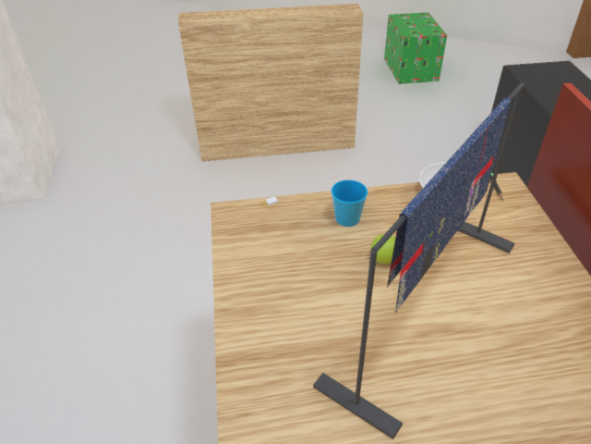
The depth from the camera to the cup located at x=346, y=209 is 1178 mm.
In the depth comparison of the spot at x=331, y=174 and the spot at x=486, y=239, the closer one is the spot at x=486, y=239.
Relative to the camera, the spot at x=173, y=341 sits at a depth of 1812 mm.
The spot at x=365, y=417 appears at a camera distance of 873 mm.
